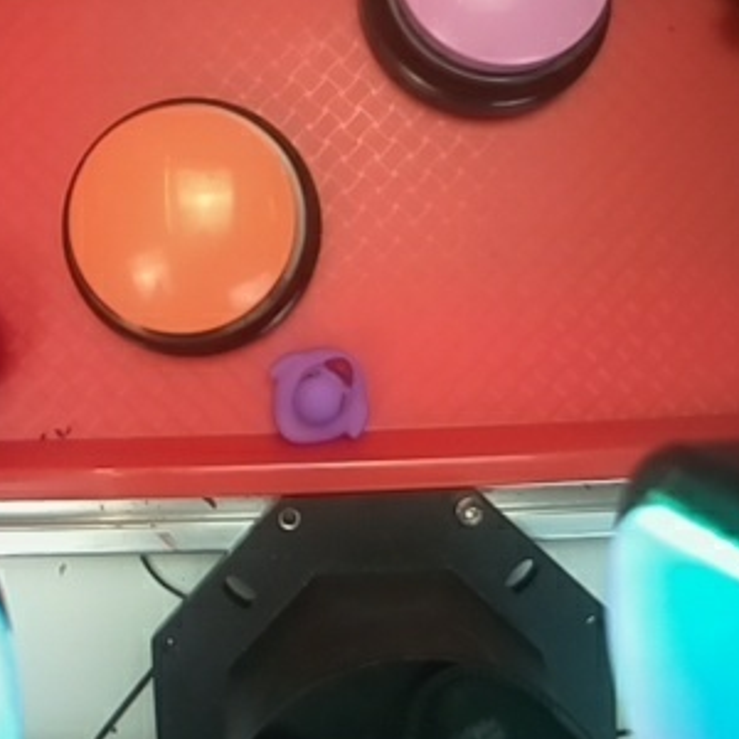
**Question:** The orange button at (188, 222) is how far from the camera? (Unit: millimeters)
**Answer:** 254 millimeters

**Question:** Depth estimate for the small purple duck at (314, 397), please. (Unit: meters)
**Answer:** 0.266 meters

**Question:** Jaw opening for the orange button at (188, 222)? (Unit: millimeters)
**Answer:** 81 millimeters

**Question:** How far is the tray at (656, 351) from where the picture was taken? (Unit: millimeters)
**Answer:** 286 millimeters

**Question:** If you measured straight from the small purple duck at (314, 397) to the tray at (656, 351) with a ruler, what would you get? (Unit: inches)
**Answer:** 4.9 inches

